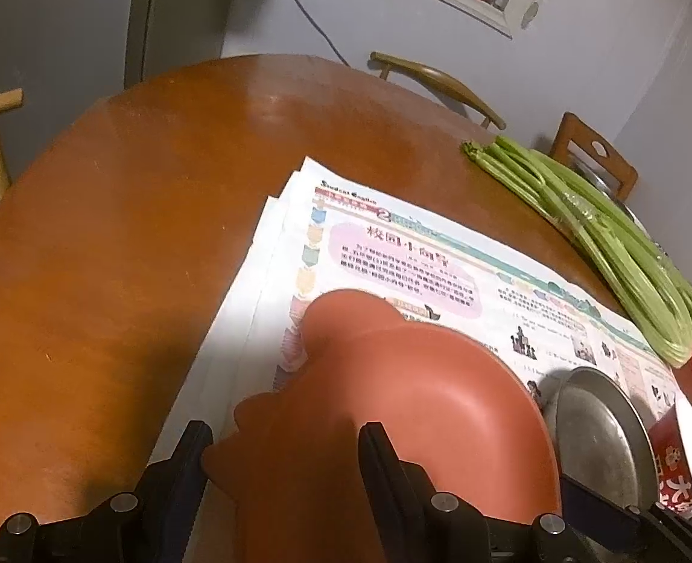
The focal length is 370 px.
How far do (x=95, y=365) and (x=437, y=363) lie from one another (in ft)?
0.46

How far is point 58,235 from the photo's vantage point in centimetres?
14.9

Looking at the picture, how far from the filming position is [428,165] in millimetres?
362

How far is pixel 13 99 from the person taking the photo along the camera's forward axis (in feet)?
1.05

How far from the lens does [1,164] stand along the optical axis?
14.79 inches

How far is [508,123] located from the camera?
125.0cm

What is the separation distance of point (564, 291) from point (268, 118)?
309 millimetres

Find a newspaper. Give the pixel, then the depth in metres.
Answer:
(418,260), 0.239 metres

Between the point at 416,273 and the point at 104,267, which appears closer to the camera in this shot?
the point at 104,267

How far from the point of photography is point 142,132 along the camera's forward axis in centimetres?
23.5

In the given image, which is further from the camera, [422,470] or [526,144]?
[526,144]

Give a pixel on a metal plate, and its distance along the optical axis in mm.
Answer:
(599, 435), 203 mm

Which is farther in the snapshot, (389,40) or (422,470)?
(389,40)

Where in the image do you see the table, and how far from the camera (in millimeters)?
(86, 284), 139 millimeters

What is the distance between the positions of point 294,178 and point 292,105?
152mm

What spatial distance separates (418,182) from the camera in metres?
0.32

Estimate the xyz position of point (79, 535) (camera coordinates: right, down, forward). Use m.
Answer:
(-0.057, 0.054, 0.051)

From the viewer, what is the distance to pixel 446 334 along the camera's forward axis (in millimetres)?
155

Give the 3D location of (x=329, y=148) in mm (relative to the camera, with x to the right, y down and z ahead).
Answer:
(-12, -114, 304)

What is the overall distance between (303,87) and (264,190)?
25.2 cm
